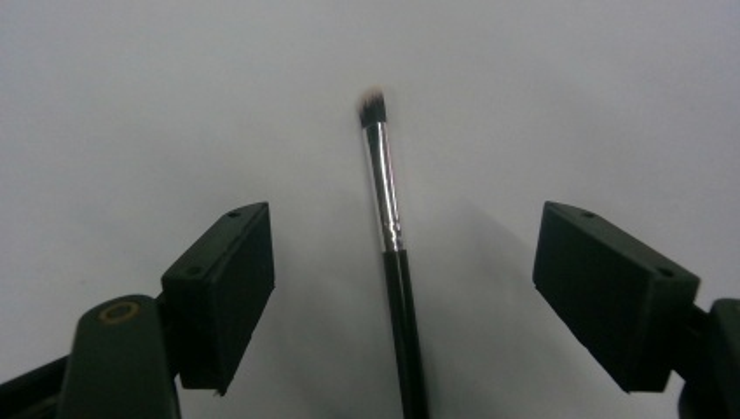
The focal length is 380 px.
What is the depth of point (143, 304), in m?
0.065
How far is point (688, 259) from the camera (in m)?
0.118
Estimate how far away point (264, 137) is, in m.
0.126
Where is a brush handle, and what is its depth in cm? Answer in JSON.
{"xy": [393, 257], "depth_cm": 11.7}
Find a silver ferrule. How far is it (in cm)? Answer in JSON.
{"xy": [374, 133], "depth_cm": 12.5}
